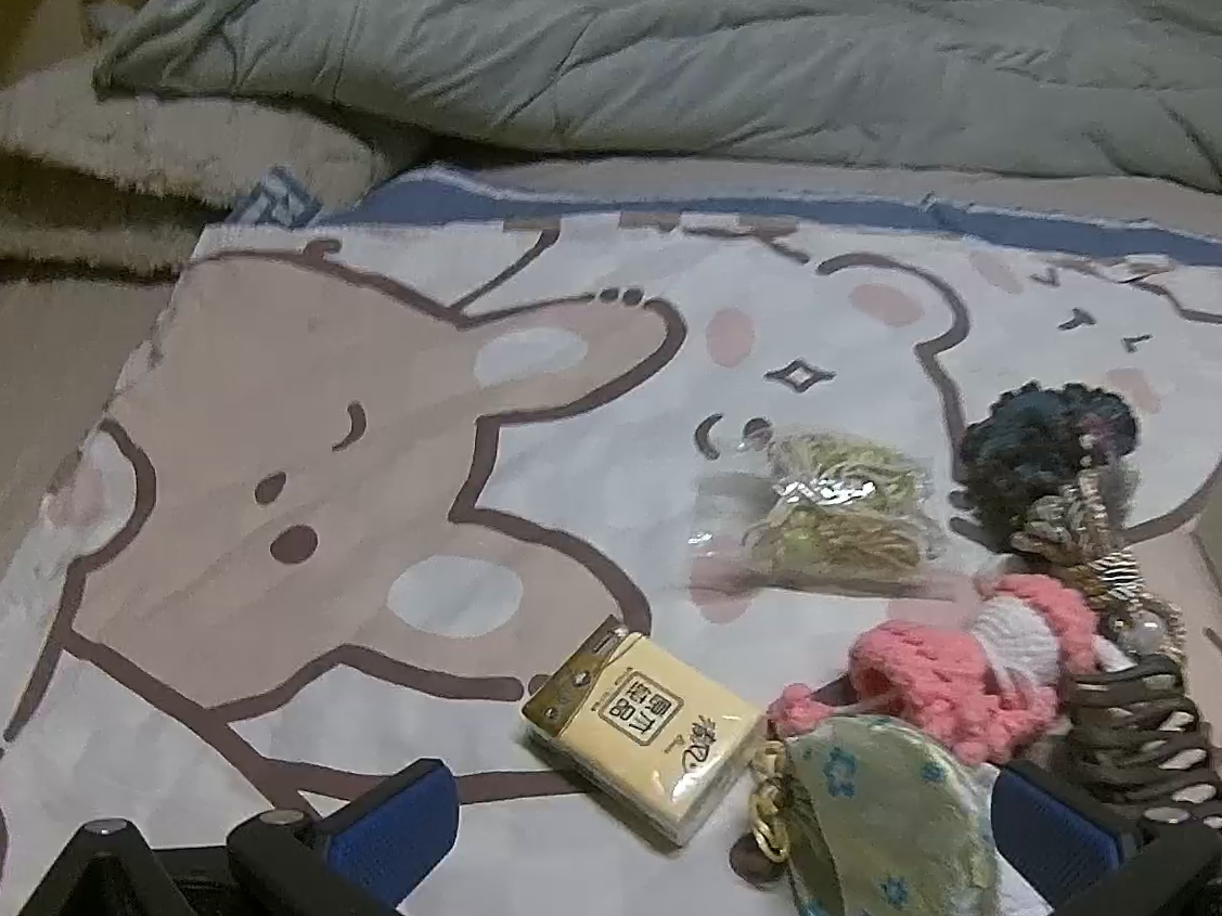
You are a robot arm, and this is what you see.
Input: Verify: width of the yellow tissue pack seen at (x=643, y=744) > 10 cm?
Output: No.
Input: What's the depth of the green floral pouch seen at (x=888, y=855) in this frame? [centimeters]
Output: 22.0
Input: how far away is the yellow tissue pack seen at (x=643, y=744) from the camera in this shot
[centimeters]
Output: 27.8
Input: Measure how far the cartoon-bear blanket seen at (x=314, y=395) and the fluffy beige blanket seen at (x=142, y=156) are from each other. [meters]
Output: 0.318
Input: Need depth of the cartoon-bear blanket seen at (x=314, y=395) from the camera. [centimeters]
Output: 42.0
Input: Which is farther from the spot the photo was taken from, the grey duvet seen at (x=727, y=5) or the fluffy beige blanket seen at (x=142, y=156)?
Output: grey duvet
